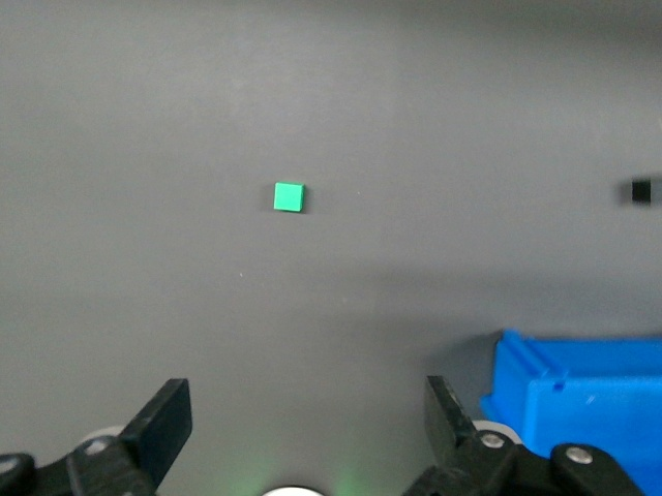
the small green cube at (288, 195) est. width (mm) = 40
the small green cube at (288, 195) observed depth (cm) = 55
